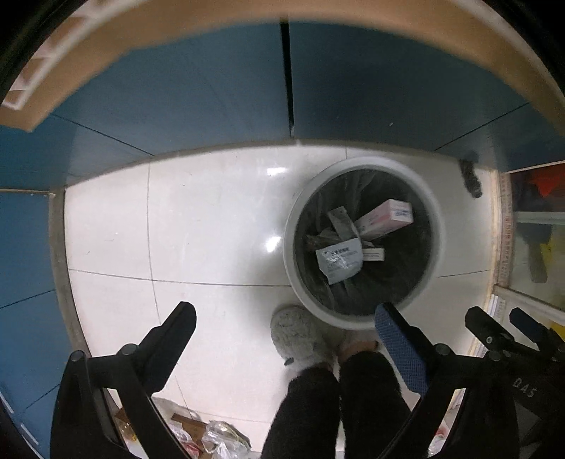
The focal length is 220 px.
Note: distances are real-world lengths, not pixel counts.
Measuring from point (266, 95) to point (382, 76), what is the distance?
0.15m

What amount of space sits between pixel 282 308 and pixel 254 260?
0.14 metres

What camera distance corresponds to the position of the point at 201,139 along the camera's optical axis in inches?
15.42

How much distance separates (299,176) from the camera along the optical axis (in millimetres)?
500

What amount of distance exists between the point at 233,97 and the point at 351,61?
0.521 feet

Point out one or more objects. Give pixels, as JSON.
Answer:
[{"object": "clear crumpled wrappers", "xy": [219, 438]}]

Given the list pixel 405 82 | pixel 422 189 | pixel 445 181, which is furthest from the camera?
pixel 445 181

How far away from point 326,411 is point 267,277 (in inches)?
13.11

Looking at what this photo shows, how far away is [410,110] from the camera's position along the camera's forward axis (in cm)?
23.7

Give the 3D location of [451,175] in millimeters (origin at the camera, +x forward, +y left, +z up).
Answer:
(480, -491, 181)

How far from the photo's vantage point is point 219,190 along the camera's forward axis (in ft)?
1.69

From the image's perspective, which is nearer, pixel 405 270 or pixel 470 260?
pixel 405 270

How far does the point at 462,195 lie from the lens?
18.98 inches

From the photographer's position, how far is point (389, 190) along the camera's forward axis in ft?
0.98

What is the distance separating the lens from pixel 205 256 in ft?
1.73

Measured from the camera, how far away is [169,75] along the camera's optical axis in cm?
15.9

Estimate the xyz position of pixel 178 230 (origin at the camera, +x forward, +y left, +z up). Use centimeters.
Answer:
(52.7, 27.7, 1.7)

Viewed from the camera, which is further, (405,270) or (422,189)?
(405,270)
